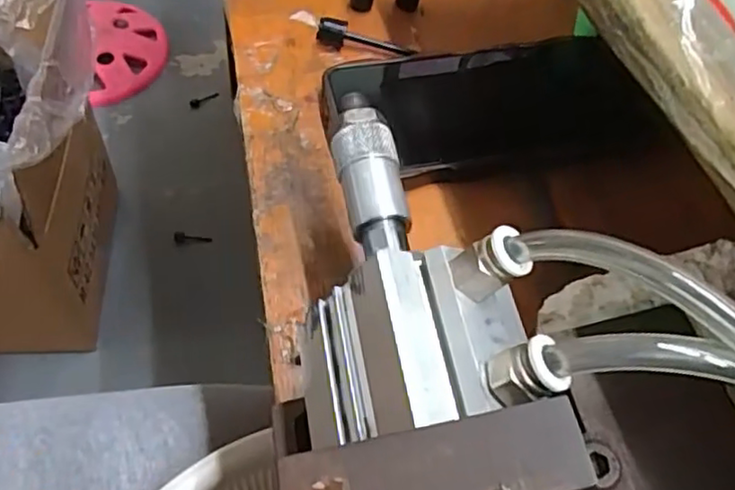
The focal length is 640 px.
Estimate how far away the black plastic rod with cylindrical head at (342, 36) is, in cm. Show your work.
Endpoints: (316, 28), (415, 54)
Real span ≈ 5.8 cm
Apparent span = √((415 − 316)² + (54 − 28)²) = 102 px
Distance from the camera = focal length × real span / apparent span = 640 × 5.8 / 102 = 36.4 cm
